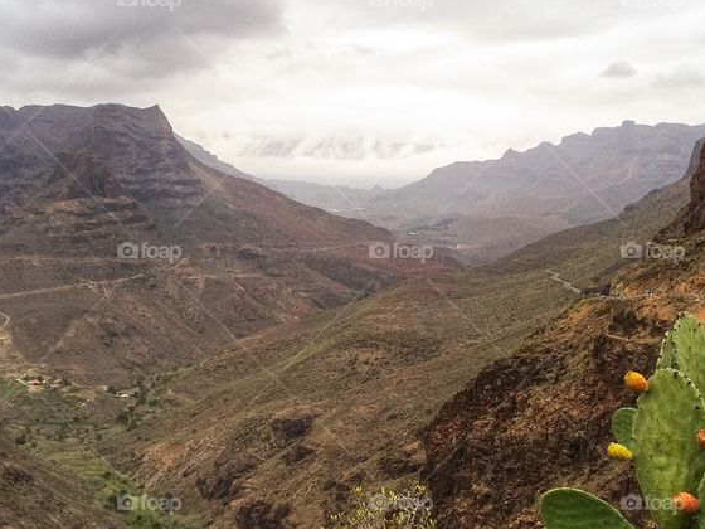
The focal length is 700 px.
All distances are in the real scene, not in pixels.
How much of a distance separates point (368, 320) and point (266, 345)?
15.1 metres

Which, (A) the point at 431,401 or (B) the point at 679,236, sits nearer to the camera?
(B) the point at 679,236

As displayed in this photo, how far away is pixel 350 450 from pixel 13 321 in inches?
2295

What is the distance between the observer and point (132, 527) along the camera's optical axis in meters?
38.0

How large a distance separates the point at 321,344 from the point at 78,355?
30.5 m

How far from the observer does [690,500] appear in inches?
112

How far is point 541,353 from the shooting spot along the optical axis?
67.7 ft

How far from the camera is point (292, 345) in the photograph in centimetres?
6306

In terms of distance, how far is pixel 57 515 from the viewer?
3566 centimetres

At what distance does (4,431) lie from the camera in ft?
153

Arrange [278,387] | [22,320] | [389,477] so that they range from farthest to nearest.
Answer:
[22,320], [278,387], [389,477]

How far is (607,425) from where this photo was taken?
1631 centimetres

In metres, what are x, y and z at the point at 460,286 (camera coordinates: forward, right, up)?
(72.12, 11.11, -2.37)

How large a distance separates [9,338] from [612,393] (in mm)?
69340

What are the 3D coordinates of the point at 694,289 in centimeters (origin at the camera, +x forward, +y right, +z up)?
(1952, 963, -71)

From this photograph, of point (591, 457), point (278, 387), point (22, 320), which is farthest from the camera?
point (22, 320)

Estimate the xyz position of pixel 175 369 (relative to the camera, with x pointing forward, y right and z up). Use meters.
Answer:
(76.03, -19.05, -11.48)

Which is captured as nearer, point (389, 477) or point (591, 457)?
point (591, 457)

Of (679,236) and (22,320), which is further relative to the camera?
(22,320)

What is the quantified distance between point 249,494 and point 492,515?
751 inches

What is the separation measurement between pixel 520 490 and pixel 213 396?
43436 millimetres

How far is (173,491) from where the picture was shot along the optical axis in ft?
136

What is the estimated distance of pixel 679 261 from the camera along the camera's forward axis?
2176 cm
